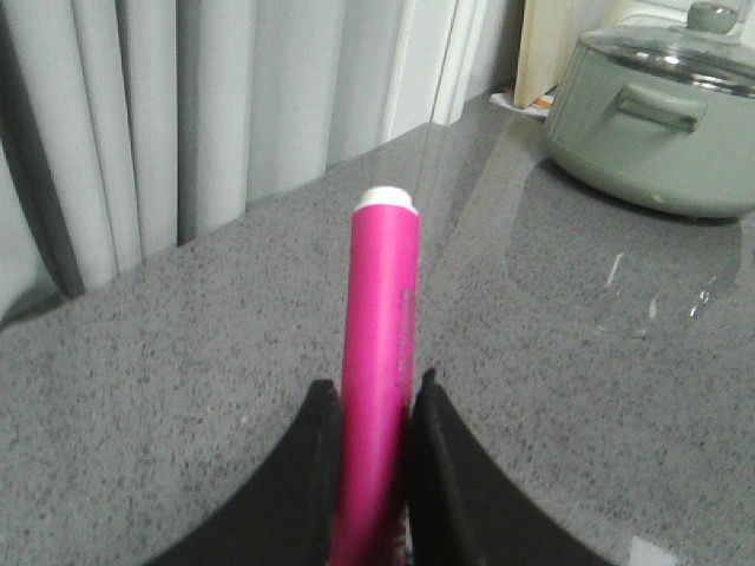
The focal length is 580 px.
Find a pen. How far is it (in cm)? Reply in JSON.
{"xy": [380, 342], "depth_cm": 11.2}
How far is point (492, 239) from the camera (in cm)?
47.5
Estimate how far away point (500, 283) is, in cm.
42.1
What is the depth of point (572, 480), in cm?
28.0
